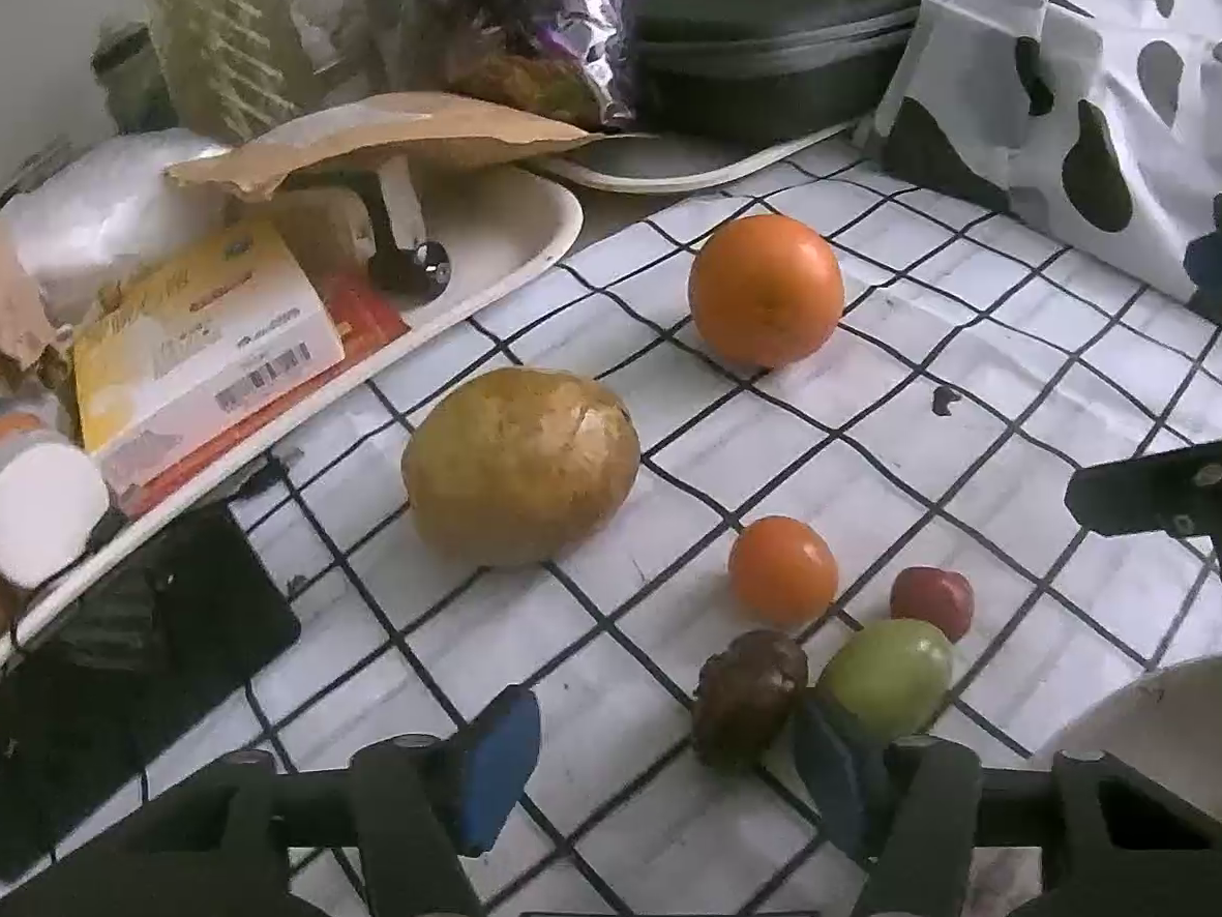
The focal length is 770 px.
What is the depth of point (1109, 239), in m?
0.283
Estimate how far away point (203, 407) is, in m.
0.246
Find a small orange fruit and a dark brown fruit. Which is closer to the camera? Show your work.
Small orange fruit: at (782, 569), depth ≈ 18.8 cm
Dark brown fruit: at (748, 696), depth ≈ 16.5 cm
Comparison: 16.5 < 18.8
Closer to the camera: dark brown fruit
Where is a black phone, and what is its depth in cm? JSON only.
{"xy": [115, 668], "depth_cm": 19.5}
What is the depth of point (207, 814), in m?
0.079
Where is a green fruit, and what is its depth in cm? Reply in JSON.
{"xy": [888, 675], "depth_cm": 16.4}
